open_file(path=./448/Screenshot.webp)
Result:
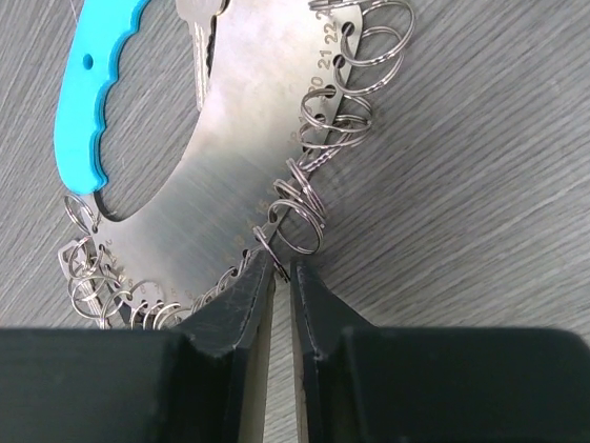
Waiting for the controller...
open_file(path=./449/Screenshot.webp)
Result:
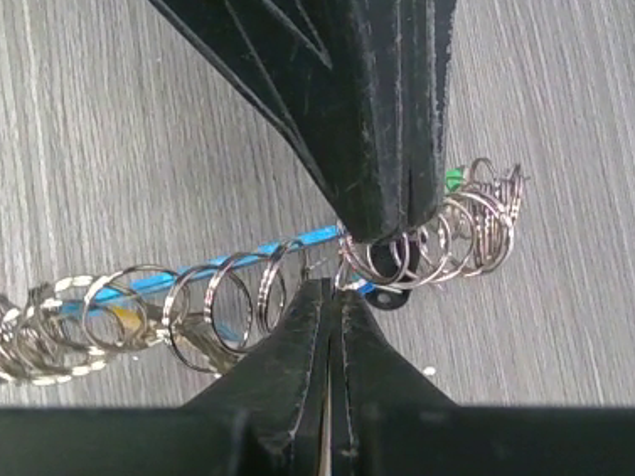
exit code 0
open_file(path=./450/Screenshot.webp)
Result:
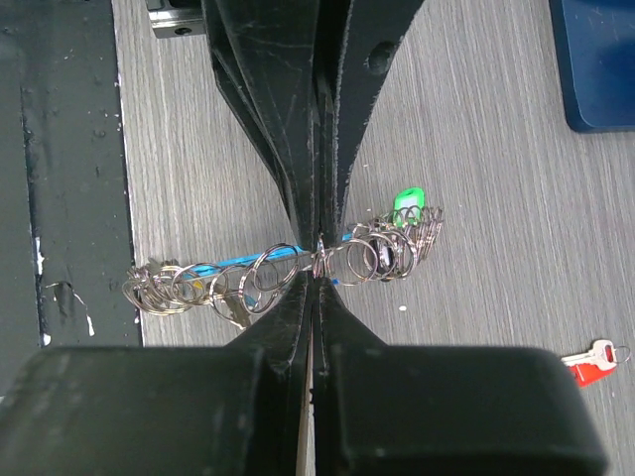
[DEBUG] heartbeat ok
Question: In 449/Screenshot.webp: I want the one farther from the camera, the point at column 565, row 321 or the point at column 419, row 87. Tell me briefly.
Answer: The point at column 565, row 321 is more distant.

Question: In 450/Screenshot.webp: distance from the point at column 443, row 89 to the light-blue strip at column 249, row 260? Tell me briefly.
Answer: Around 0.209 meters.

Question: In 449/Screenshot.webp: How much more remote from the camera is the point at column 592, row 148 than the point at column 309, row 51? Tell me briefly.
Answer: About 0.227 meters further away.

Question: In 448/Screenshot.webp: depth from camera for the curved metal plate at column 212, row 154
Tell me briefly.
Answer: I'd say 0.157 meters.

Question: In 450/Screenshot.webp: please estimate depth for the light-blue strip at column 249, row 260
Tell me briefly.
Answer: Around 0.276 meters.

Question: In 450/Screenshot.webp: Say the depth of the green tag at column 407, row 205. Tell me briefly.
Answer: Approximately 0.298 meters.

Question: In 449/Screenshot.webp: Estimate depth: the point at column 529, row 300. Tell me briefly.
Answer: Maybe 0.329 meters.

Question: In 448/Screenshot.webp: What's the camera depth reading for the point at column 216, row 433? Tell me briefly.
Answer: Roughly 0.057 meters from the viewpoint.

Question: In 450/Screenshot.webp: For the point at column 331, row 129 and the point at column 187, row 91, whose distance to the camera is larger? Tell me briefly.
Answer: The point at column 187, row 91 is farther.

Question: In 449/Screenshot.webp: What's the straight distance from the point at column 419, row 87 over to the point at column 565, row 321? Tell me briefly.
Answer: My estimate is 0.250 meters.

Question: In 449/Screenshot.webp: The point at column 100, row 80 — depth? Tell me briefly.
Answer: It's roughly 0.291 meters from the lens.

